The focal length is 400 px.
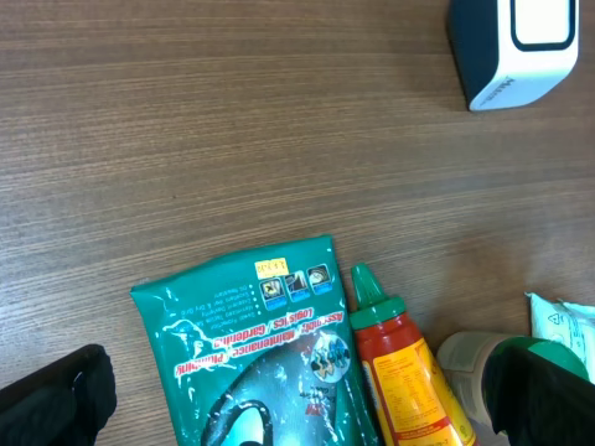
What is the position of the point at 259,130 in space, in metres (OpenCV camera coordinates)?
(-0.029, -0.071, 0.313)

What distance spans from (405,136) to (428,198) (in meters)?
0.057

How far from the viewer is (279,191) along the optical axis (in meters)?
0.308

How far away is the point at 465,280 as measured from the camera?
33.7cm

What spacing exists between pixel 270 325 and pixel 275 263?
4.1 centimetres

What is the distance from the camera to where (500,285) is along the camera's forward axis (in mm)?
346

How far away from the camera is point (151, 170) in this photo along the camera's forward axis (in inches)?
11.25

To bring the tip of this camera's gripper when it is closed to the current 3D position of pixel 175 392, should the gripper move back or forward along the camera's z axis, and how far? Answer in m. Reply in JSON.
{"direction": "forward", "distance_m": 0.156}

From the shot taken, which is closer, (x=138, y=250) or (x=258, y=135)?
(x=138, y=250)

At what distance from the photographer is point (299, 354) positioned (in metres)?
0.268

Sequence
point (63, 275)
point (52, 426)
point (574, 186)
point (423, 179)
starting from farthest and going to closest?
1. point (574, 186)
2. point (423, 179)
3. point (63, 275)
4. point (52, 426)

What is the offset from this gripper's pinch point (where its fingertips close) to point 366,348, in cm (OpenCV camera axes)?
(4.6, 5.2, 17.9)

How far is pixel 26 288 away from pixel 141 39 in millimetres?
192

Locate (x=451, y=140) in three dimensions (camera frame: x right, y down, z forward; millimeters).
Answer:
(139, -74, 360)

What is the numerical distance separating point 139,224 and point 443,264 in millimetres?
239

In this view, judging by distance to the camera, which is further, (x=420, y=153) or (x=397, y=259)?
(x=420, y=153)

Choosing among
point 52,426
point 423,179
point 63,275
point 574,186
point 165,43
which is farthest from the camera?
point 574,186

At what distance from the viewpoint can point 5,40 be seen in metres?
0.276

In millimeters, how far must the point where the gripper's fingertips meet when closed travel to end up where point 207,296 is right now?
176

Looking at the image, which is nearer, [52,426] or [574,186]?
[52,426]

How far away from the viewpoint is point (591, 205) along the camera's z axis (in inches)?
15.43

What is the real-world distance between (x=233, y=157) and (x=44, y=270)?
146mm

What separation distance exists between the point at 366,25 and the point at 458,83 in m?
0.102

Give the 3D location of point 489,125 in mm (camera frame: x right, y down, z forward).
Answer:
(181, -92, 375)

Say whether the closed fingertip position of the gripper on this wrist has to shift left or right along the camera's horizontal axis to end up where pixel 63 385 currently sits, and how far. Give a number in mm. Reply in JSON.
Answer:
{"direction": "left", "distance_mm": 46}

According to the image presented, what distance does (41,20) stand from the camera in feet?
0.932

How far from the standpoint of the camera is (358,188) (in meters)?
0.326
